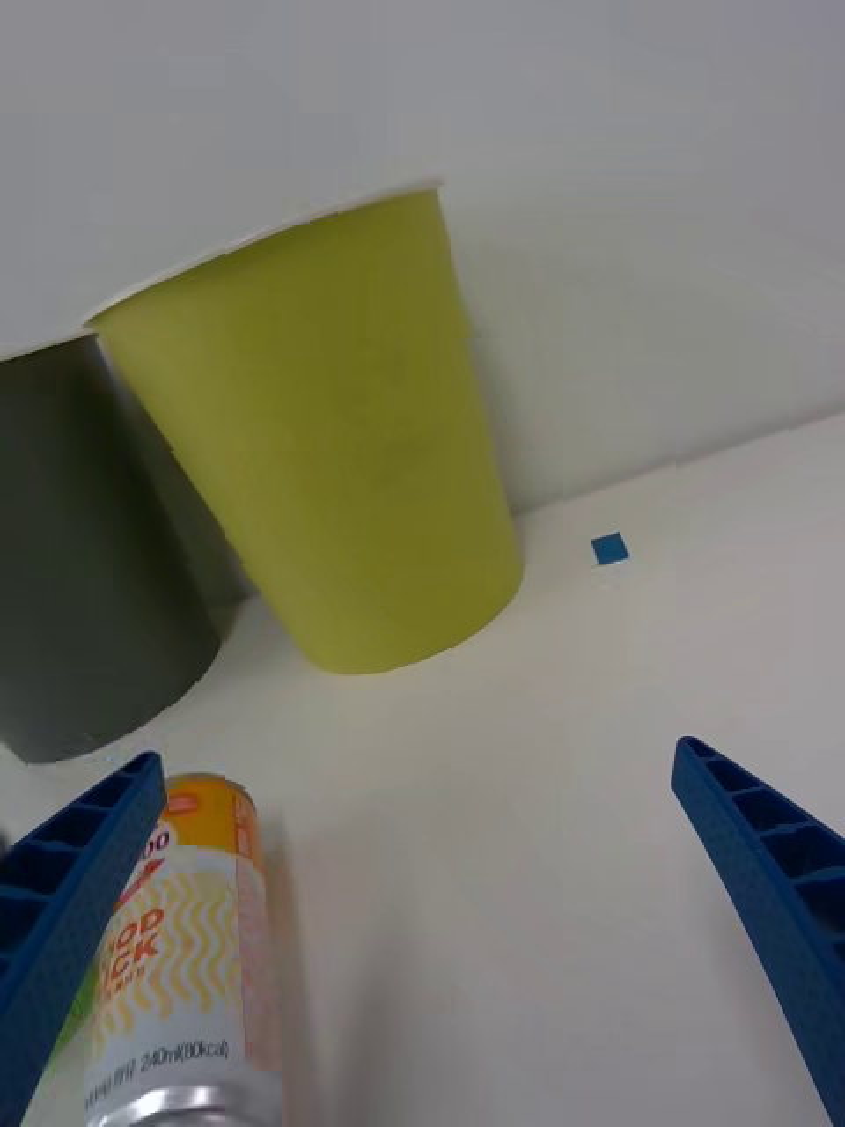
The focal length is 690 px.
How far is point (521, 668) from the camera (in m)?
0.35
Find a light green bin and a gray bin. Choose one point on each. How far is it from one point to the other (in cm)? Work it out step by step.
Light green bin: at (335, 441), depth ≈ 33.6 cm
Gray bin: at (80, 555), depth ≈ 40.3 cm
Gap across the image ≈ 16.7 cm
Depth gap = 40.3 - 33.6 = 6.7 cm
Straight-line distance = sqrt(gap across the image^2 + depth gap^2) = sqrt(16.7^2 + 6.7^2) = 18.0 cm
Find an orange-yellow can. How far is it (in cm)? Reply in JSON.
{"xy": [187, 960], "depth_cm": 19.3}
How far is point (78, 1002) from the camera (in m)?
0.25
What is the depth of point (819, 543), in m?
0.36
